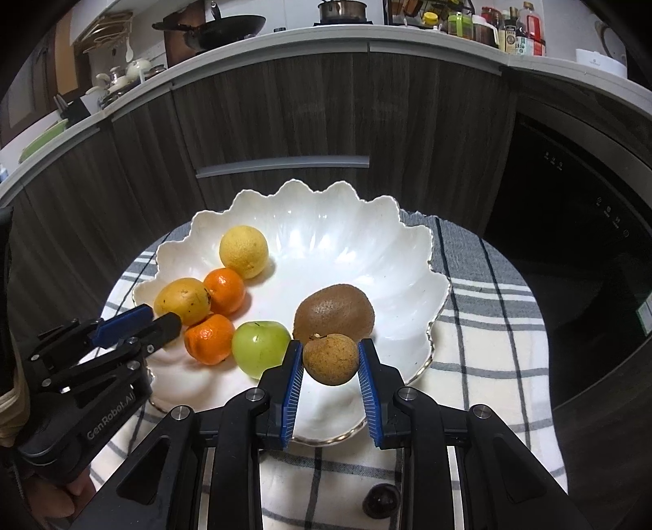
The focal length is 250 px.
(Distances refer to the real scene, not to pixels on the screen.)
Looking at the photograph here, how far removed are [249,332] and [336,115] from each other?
24.13 inches

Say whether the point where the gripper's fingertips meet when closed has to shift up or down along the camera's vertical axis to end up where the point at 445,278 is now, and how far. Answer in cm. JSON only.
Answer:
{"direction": "up", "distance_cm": 3.8}

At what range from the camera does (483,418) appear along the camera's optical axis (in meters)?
0.057

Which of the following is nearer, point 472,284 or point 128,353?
point 128,353

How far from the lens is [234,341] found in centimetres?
17.5

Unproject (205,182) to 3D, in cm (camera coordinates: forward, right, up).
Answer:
(74.3, -42.7, 33.6)

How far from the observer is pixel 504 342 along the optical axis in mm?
202

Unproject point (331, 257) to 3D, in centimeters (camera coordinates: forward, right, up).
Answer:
(28.4, 0.2, 2.5)

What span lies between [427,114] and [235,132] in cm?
53.9

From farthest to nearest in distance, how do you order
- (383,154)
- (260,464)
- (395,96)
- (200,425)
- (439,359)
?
(383,154)
(395,96)
(439,359)
(260,464)
(200,425)

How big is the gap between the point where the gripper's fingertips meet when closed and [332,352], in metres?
0.024

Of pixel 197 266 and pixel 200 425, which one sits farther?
pixel 197 266

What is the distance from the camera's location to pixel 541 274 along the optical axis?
0.533 m

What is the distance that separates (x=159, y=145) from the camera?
2.060ft

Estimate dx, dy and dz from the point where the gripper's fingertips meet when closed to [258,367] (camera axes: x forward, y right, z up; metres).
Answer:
(0.041, -0.053, -0.027)

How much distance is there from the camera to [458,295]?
0.809 feet

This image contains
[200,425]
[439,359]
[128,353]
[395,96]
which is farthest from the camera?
[395,96]

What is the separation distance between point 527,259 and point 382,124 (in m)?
0.509

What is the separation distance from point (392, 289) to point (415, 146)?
547mm

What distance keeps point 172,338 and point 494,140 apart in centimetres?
80.1

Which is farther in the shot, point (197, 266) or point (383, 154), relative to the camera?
point (383, 154)

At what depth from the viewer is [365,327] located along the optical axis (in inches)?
7.02

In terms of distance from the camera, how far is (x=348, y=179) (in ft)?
2.285

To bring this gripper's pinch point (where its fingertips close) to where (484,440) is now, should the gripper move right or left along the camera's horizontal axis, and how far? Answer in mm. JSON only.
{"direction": "right", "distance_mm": 41}

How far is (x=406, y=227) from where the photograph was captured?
0.229 meters

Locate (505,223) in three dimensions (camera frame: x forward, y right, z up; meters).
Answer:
(0.568, 0.493, 0.159)

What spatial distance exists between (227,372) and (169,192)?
2.909 ft
